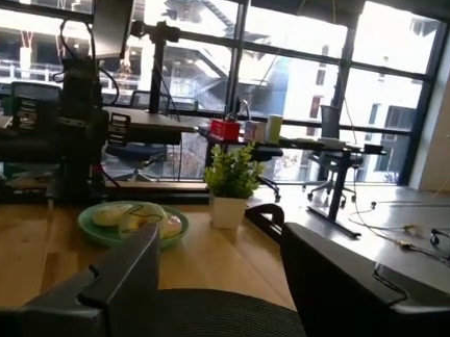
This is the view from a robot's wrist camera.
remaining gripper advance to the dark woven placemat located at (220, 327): 8.2 inches
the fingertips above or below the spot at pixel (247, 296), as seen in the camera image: above
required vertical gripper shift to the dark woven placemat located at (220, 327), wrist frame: 9.5 inches down
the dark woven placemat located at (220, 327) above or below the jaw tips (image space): below
